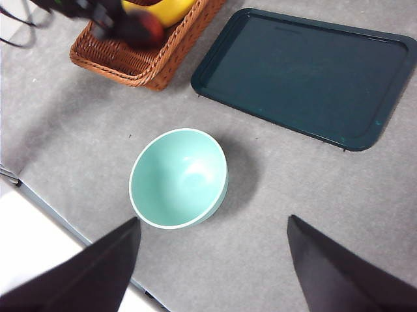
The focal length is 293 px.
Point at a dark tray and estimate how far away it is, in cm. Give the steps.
Location: (306, 72)
Edge pixels: (218, 35), (399, 100)
Apparent size = √((399 − 218)² + (100 − 35)²) = 192 px
Physical size ≈ 27.2 cm
Depth = focal length × physical size ÷ apparent size = 293 × 27.2 ÷ 192 = 41.5 cm
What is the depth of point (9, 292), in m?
0.072
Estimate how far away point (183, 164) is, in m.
0.381
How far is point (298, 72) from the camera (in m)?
0.391
